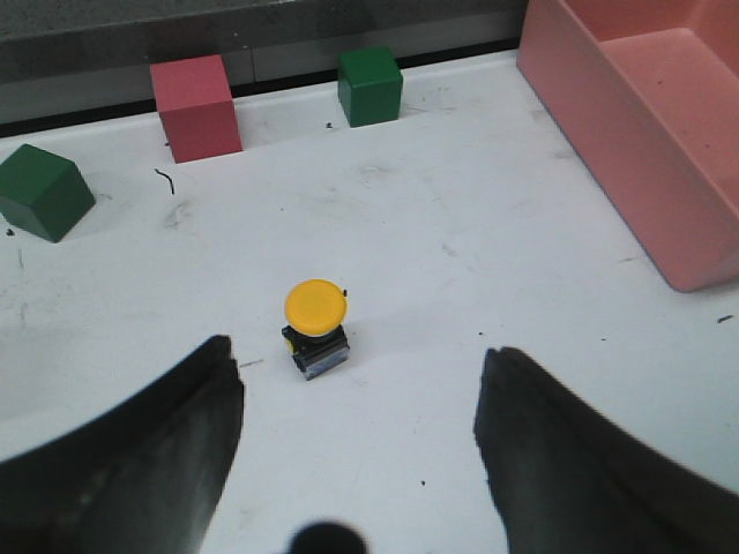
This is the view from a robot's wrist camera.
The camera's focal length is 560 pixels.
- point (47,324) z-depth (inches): 16
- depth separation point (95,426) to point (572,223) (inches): 16
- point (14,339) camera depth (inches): 16
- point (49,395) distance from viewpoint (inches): 15
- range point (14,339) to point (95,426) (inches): 15
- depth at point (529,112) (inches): 22
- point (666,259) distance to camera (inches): 18
